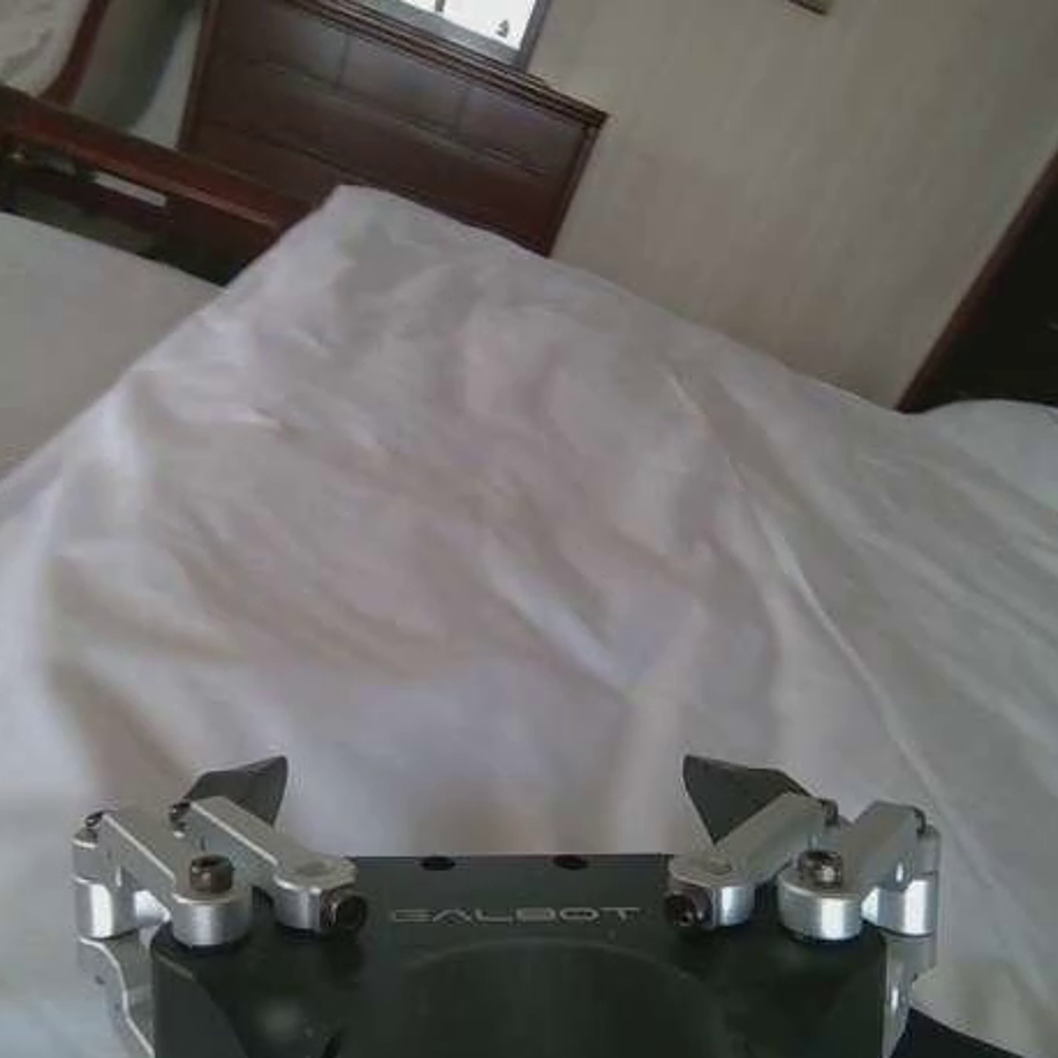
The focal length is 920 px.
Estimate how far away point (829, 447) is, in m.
0.91
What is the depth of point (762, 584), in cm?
53.5
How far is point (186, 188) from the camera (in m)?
1.30
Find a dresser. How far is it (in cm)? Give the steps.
Location: (318, 93)
Endpoints: (197, 49), (571, 198)
Apparent span = √((571 − 197)² + (198 − 49)²) = 403 px
Real span ≈ 114.3 cm
Distance = focal length × real span ÷ apparent span = 920 × 114.3 ÷ 403 = 260.9 cm
